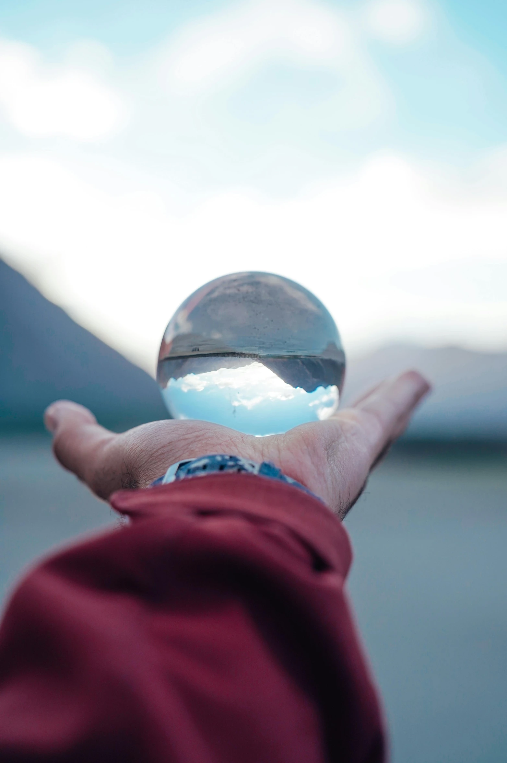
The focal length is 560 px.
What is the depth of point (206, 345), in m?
0.238
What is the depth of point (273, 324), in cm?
23.8
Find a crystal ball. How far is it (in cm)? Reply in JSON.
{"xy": [251, 356], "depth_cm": 23.3}
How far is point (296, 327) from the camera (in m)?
0.243
